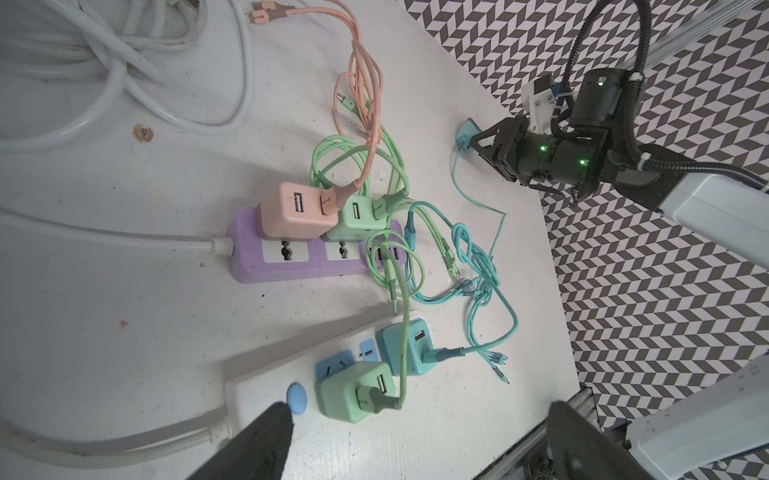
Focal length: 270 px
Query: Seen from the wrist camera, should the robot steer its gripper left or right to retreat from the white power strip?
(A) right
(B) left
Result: A
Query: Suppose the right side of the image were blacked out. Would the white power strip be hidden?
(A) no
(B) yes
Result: A
